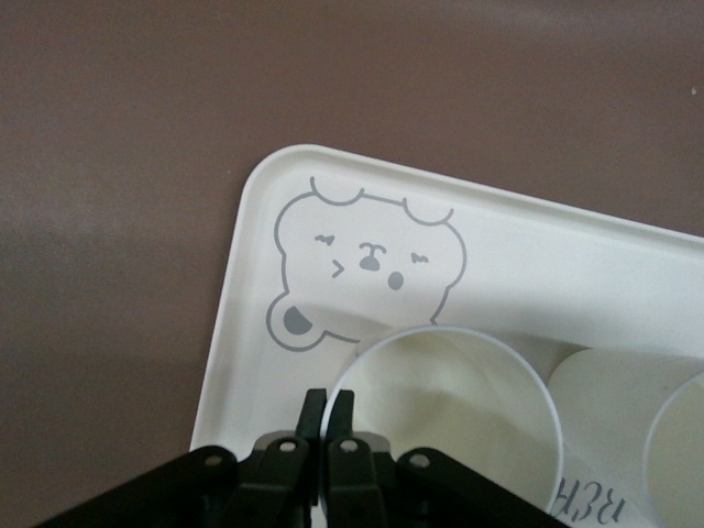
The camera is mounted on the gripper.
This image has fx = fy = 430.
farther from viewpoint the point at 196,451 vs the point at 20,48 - The point at 20,48
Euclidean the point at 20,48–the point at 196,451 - 9 inches
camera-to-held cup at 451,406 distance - 8 inches
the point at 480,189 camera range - 9 inches
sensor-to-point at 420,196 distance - 9 inches
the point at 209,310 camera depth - 9 inches
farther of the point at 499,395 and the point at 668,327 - The point at 668,327
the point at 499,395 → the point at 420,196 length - 4 inches
